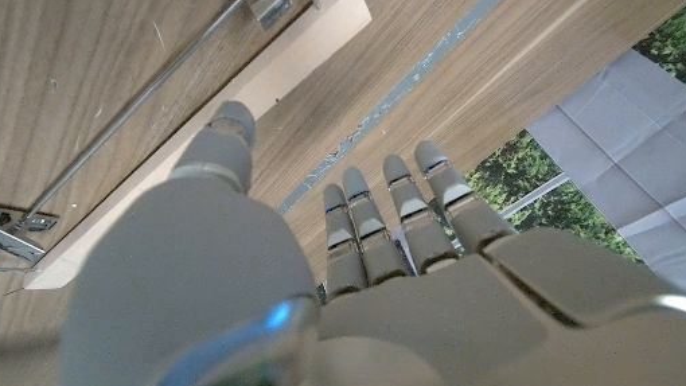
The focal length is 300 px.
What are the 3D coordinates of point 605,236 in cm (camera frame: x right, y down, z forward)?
(33.1, 5.0, 37.8)

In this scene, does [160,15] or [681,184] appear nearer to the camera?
[160,15]

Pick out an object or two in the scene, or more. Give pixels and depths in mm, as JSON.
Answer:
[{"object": "strip", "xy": [272, 73], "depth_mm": 196}]

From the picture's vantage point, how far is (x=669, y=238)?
34.5cm

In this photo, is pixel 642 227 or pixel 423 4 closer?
pixel 423 4

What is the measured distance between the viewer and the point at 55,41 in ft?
0.509

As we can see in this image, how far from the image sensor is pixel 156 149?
22.7cm

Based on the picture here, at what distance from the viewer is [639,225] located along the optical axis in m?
0.362

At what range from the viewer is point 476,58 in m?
0.297

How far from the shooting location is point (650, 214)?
35.9 centimetres

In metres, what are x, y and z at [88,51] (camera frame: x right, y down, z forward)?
(-0.139, -0.070, 0.164)

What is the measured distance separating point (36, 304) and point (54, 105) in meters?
0.250

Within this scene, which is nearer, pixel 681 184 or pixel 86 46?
pixel 86 46

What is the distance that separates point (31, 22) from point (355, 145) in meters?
0.243

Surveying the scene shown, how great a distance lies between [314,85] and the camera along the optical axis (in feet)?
0.794

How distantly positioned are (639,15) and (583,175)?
17.6 centimetres

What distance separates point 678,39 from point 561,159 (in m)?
0.178

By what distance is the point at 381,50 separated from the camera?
0.798ft
